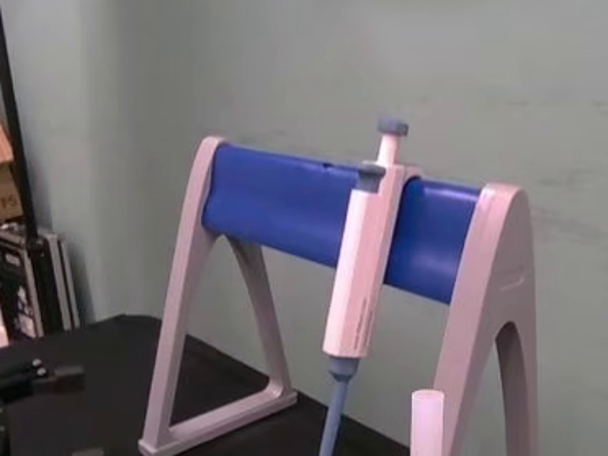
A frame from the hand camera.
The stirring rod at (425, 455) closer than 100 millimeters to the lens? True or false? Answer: false
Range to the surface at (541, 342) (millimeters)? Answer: around 747 millimeters
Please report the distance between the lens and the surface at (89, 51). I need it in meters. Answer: around 1.439 meters
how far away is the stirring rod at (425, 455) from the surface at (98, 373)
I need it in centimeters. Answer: around 65.1 centimeters
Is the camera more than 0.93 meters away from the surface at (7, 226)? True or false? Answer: true
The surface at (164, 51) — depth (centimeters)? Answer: around 123.2 centimeters
